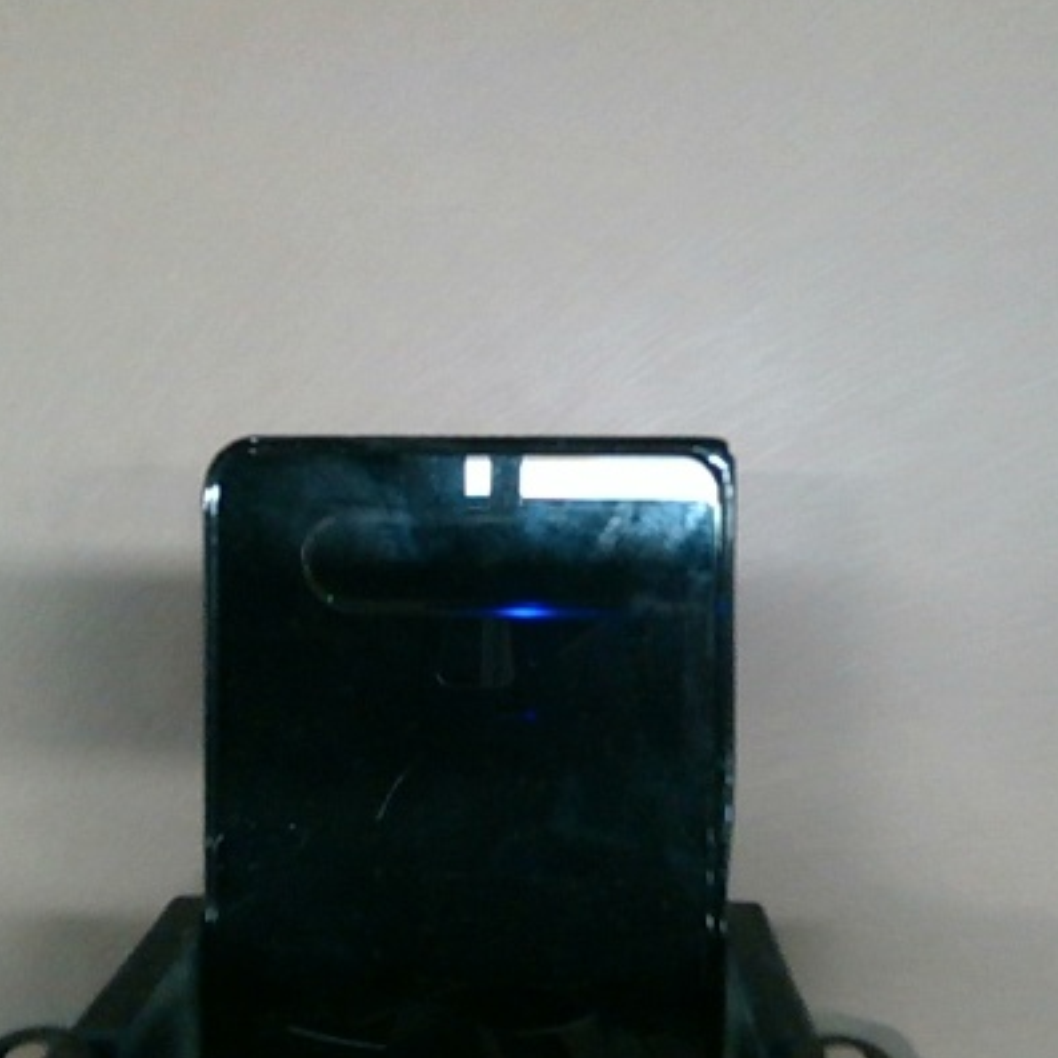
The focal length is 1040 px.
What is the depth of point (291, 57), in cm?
16.7
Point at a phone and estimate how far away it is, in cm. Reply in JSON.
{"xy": [467, 638], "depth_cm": 13.5}
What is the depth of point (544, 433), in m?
0.17
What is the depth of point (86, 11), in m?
0.17
